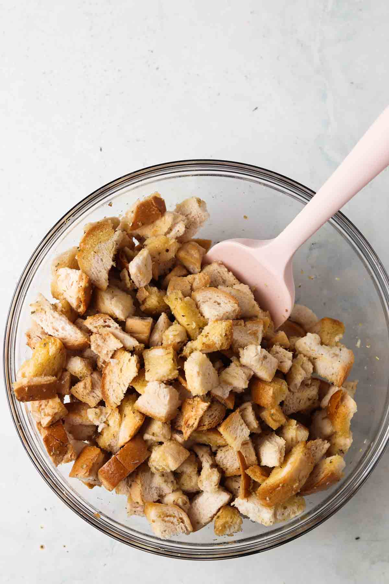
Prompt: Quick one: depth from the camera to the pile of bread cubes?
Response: Approx. 48.1 cm.

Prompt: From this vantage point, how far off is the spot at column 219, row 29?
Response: Approx. 58.7 cm.

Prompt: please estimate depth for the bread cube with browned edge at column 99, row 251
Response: Approx. 49.4 cm.

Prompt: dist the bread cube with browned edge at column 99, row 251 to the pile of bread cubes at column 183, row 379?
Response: Approx. 9.5 cm.

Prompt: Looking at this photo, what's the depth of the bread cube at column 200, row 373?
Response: Approx. 45.8 cm.

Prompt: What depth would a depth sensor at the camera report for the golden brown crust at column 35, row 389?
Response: Approx. 46.9 cm.

